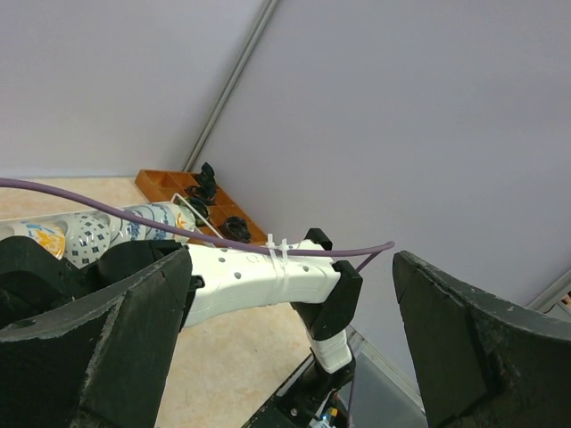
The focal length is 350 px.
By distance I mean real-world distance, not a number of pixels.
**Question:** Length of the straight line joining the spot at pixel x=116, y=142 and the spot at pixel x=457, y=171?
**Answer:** about 0.880 metres

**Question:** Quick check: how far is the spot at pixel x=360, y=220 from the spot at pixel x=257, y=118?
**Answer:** about 0.453 metres

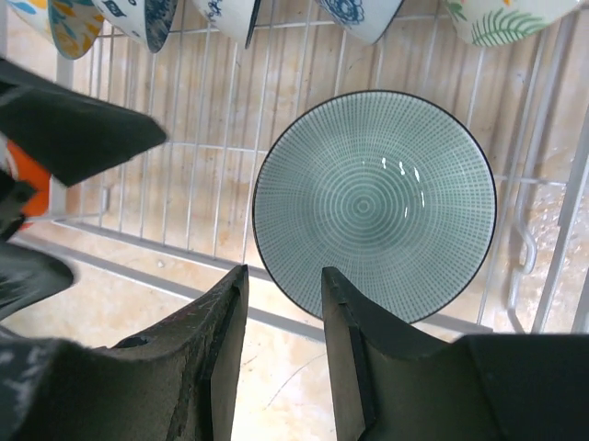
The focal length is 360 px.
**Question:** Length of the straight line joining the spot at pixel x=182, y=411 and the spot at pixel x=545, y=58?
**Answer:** about 0.266 metres

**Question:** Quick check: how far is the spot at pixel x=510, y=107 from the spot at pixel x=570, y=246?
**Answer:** about 0.094 metres

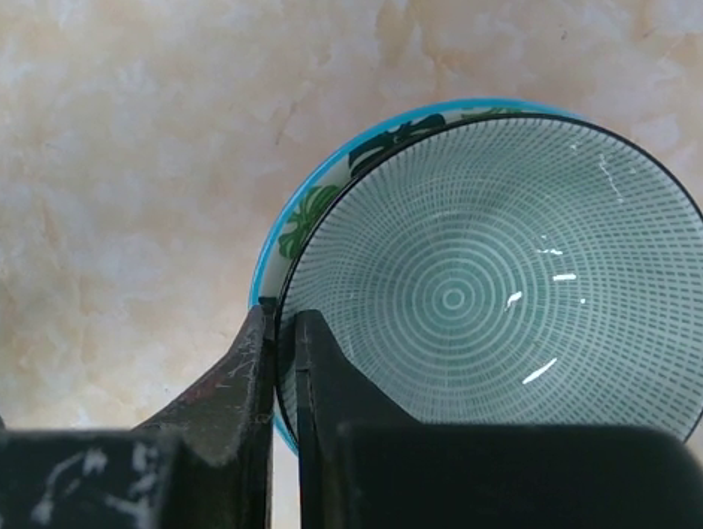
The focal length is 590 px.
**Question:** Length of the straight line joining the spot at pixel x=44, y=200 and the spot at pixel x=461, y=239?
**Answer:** about 0.202 metres

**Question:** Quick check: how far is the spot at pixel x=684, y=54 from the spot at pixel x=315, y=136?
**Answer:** about 0.149 metres

